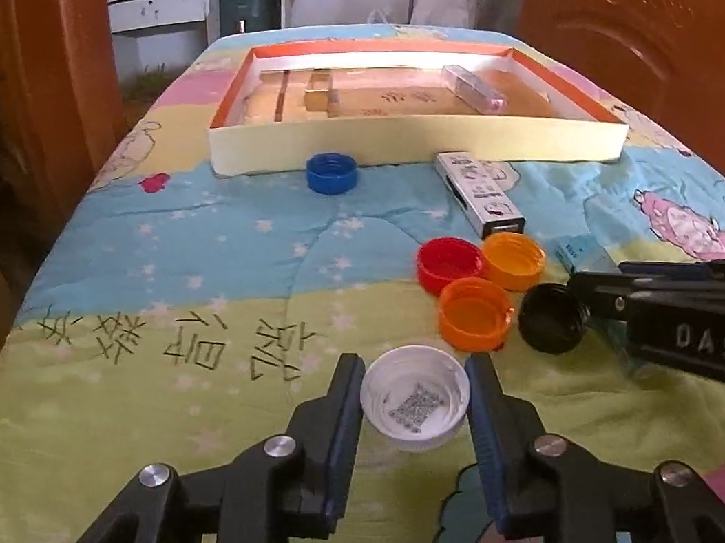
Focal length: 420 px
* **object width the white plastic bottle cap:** 3 centimeters
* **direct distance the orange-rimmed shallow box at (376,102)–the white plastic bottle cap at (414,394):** 28 centimeters
